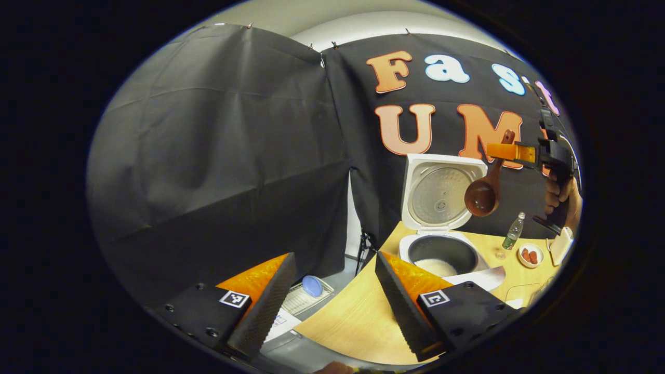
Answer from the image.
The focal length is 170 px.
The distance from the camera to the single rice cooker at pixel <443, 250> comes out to sixteen inches.
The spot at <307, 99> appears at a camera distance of twenty-nine inches.
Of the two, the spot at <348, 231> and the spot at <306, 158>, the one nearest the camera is the spot at <306, 158>.
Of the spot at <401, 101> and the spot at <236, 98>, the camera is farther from the spot at <401, 101>.
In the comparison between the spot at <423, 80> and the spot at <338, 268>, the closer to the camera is the spot at <423, 80>.
